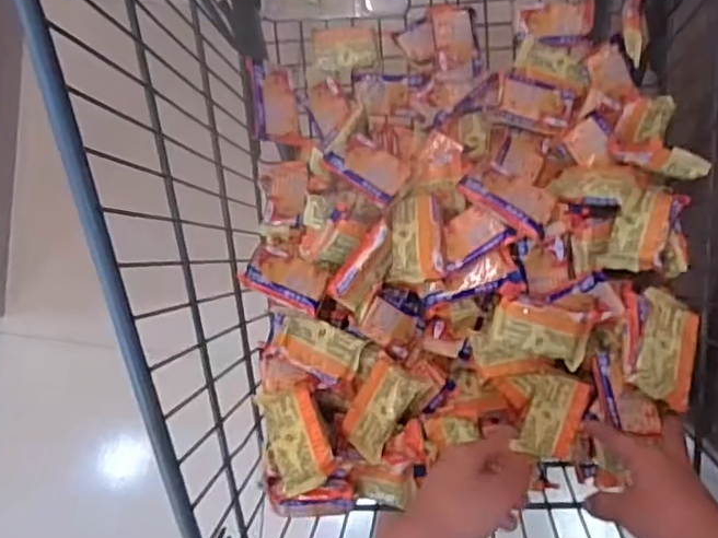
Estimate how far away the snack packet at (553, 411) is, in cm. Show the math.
Edges: (567, 374), (538, 459)
Physical span ≈ 7.5 cm
Span in pixels = sqrt((567 - 538)^2 + (459 - 374)^2) = 90 px
Focal length ≈ 650 px
Depth = focal length * physical span / span in pixels = 650 * 7.5 / 90 = 54.2 cm
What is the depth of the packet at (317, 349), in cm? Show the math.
Edges: (272, 326), (358, 367)
Physical span ≈ 7.9 cm
Span in pixels = sqrt((358 - 272)^2 + (367 - 326)^2) = 95 px
Depth = focal length * physical span / span in pixels = 650 * 7.9 / 95 = 54.1 cm
